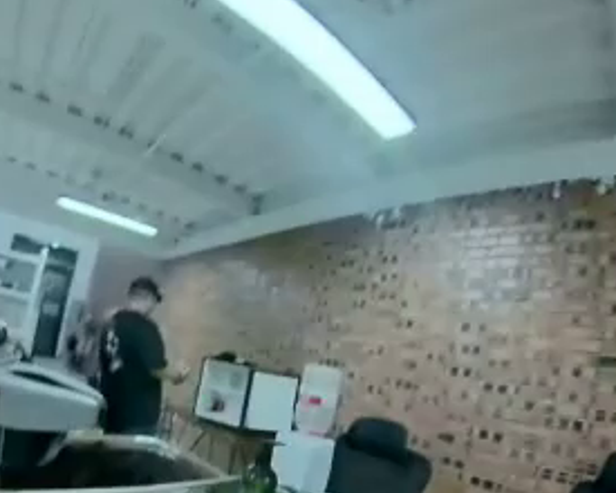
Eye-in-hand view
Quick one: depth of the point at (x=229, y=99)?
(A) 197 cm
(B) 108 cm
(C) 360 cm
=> (C) 360 cm
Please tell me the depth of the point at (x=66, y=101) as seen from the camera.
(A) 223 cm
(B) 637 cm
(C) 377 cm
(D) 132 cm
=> (C) 377 cm
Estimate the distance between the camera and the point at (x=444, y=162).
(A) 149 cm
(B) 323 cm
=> (B) 323 cm
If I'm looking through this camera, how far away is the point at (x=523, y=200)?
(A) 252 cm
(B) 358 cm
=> (A) 252 cm
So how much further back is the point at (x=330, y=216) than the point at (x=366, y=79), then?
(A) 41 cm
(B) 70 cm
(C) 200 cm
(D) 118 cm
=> (C) 200 cm
